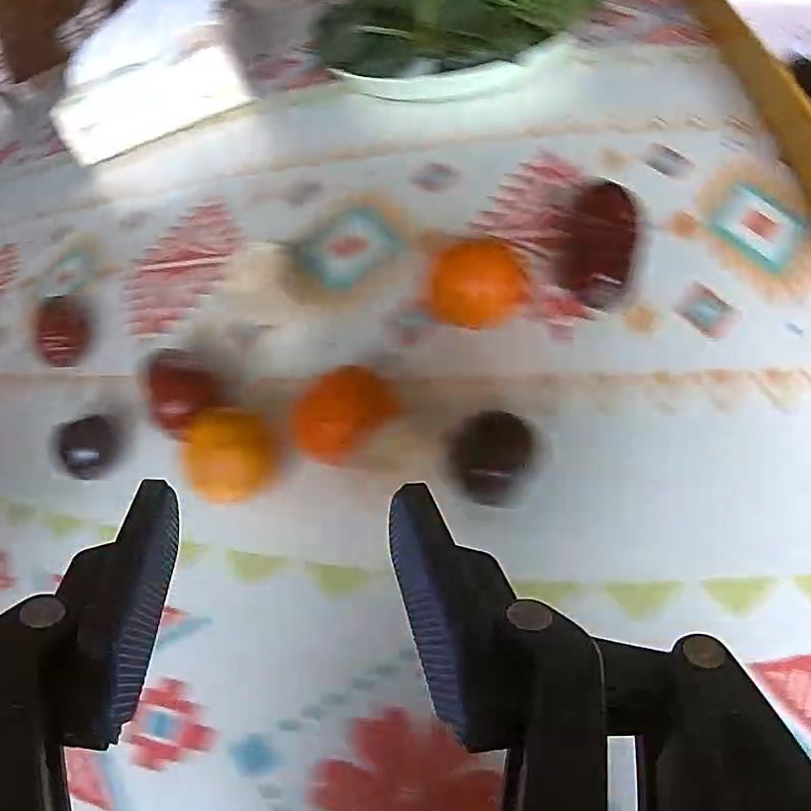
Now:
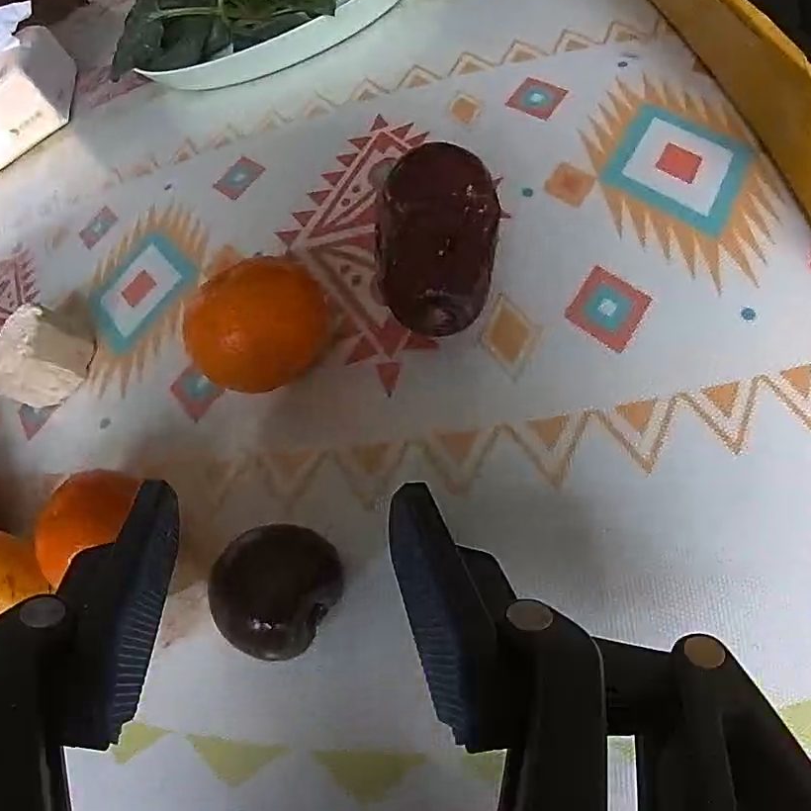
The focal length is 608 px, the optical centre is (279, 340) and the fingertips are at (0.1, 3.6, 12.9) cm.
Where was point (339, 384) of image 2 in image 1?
[527, 333]
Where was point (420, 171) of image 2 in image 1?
[599, 198]
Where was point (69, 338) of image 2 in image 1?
[290, 275]
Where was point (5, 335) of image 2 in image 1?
[240, 263]
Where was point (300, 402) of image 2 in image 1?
[499, 342]
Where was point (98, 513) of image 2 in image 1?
[365, 397]
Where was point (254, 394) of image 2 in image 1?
[467, 333]
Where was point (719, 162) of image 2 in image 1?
[786, 228]
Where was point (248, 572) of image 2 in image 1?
[482, 438]
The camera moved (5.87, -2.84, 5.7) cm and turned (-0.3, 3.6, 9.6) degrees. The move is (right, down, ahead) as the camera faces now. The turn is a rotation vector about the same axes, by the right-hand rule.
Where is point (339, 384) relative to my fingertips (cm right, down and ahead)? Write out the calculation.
Same point in image 1: (527, 333)
Lens distortion: too large to triangulate
Depth ≈ 15.7 cm
Right of the camera = (x - centre x) * depth / focal length = (339 - 279) * 15.7 / 608 = 1.5 cm
Down from the camera = (y - centre y) * depth / focal length = (384 - 340) * 15.7 / 608 = 1.1 cm
Offset = (right, down, depth) - fingertips = (1.5, 1.1, 15.7) - (0.1, 3.6, 12.9) = (1.4, -2.5, 2.8) cm
Between the fingers? no
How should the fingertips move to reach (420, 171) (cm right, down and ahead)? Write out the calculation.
Same point in image 1: (599, 198)
Lens distortion: too large to triangulate
Depth ≈ 14.5 cm
Right of the camera ≈ 3.5 cm
Down from the camera ≈ -4.2 cm
Offset = (right, down, depth) - fingertips = (3.5, -4.2, 14.5) - (0.1, 3.6, 12.9) = (3.4, -7.8, 1.6) cm
Between the fingers? no
